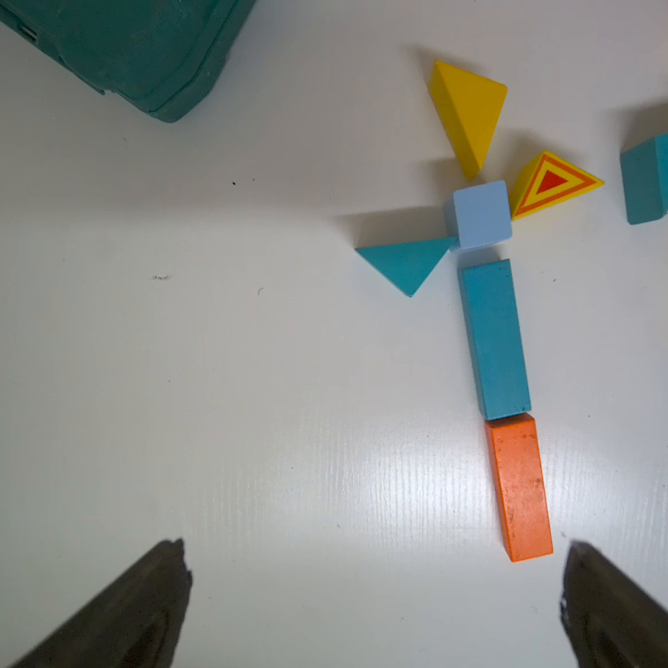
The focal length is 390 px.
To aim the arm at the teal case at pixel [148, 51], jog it 4.2 inches left and 4.8 inches up.
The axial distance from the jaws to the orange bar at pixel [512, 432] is 5.2 inches.
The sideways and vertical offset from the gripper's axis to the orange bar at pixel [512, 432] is 3.4 inches right and 2.7 inches down.
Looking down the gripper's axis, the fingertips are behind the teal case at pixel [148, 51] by 6.1 inches.
